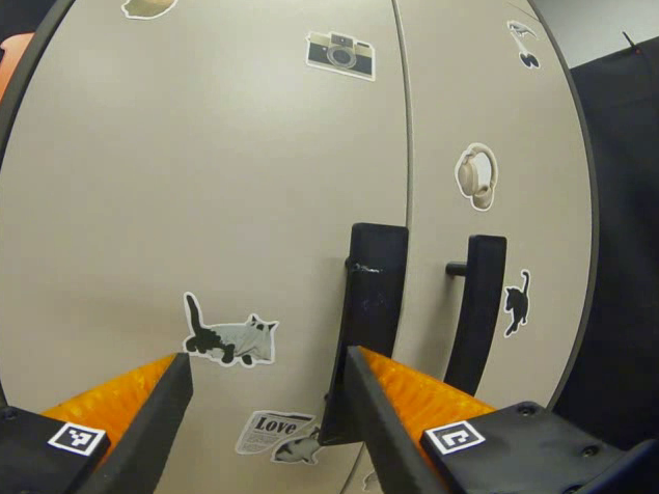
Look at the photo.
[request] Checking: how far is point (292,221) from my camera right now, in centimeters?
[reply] 17.2
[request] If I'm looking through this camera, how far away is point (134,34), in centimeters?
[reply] 13.7
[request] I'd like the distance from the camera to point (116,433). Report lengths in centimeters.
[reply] 7.2
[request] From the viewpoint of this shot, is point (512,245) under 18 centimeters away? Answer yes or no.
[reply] no
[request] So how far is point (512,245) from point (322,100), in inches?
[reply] 7.1
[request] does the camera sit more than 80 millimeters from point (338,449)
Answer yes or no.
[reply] yes
